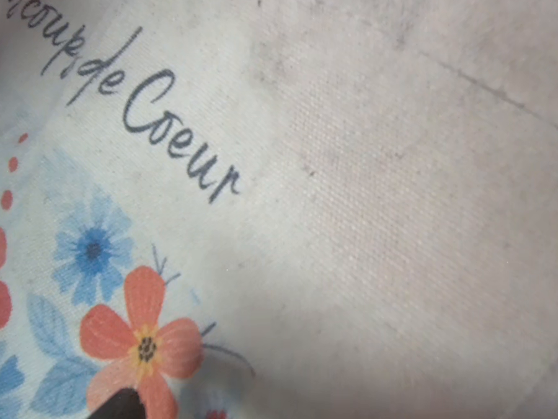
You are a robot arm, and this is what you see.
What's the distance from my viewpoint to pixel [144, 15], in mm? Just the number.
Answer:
136
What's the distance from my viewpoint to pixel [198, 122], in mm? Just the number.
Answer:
116
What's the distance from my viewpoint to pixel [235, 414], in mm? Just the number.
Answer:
102
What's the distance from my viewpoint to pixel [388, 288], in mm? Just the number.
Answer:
87
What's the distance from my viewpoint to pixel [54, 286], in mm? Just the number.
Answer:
136
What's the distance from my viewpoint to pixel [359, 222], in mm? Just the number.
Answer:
91
